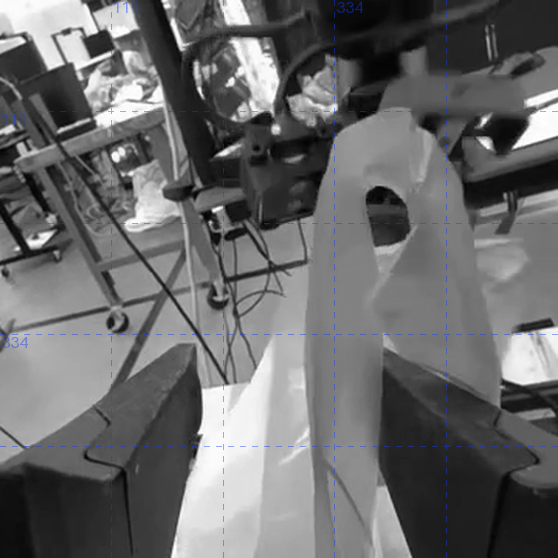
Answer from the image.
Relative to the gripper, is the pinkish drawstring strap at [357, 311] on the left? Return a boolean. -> False
